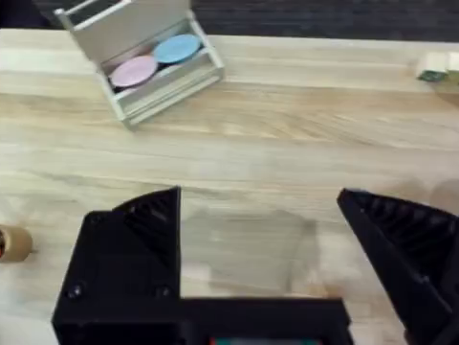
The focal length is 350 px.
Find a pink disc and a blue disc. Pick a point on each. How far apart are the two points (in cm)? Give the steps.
Pink disc: pixel (134, 72), depth: about 56.4 cm
Blue disc: pixel (179, 47), depth: about 57.6 cm
Difference in the image plane: about 8.5 cm
Depth difference = 57.6 - 56.4 = 1.2 cm
Straight-line distance = sqrt(difference in the image plane^2 + depth difference^2) = sqrt(8.5^2 + 1.2^2) = 8.6 cm
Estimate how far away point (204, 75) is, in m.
0.571
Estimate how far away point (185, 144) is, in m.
0.571
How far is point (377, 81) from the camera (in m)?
0.553
